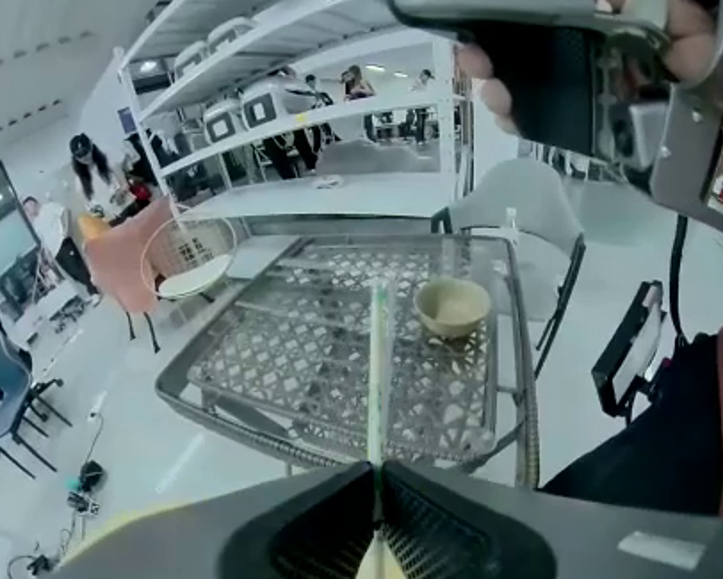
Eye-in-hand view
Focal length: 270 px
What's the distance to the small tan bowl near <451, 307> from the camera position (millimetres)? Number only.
454

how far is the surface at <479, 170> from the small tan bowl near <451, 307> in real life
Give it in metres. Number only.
1.126

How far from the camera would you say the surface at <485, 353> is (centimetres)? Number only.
37.8

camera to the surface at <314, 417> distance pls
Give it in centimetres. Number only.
33.7

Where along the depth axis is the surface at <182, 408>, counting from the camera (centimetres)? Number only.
37.8

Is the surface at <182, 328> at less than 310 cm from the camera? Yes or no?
yes

